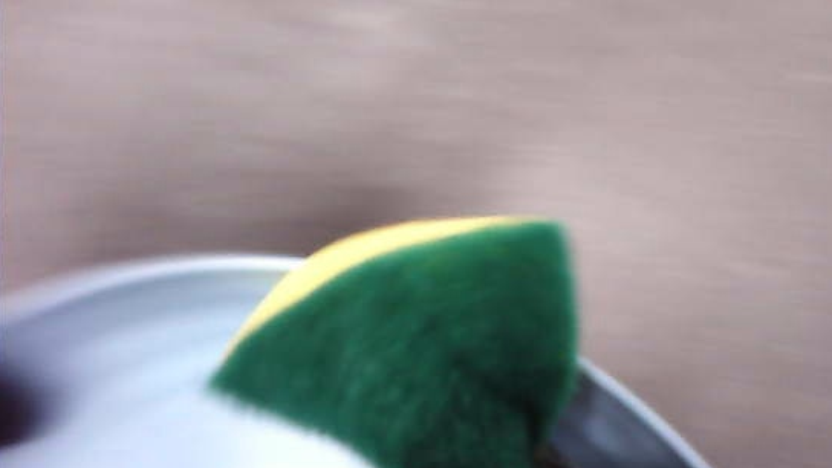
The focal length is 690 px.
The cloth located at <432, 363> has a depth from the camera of 9.9 cm.
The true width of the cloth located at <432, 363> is 4.8 cm.
